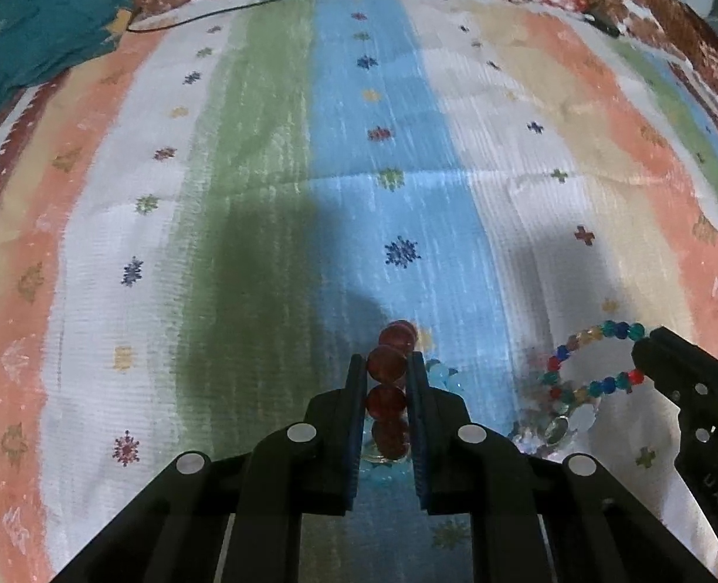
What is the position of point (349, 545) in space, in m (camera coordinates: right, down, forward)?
(-0.008, 0.135, 0.157)

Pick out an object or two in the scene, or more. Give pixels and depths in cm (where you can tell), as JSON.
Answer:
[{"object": "teal crumpled cloth", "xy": [45, 27]}, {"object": "striped pastel woven bedspread", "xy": [274, 197], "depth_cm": 24.6}, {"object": "multicoloured glass-bead bracelet", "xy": [592, 361]}]

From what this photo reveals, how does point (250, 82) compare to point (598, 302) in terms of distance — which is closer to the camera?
point (598, 302)

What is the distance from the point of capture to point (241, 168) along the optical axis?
25.7 centimetres

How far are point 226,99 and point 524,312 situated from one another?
315mm

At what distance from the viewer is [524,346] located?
8.06 inches

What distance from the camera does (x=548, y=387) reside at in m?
0.194

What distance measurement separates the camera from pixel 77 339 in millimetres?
196

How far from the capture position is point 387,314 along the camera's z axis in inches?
8.43

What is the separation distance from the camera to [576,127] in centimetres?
28.9

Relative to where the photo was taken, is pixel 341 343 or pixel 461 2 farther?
pixel 461 2

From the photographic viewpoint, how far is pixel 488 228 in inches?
9.29

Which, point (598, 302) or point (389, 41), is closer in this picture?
point (598, 302)

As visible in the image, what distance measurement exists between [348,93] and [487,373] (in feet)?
0.868

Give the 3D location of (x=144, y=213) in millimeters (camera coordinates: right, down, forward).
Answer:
(-166, -57, 237)

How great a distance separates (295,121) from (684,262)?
1.240 ft

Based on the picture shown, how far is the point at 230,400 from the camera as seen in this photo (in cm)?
18.8

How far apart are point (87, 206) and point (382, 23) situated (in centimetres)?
38.6
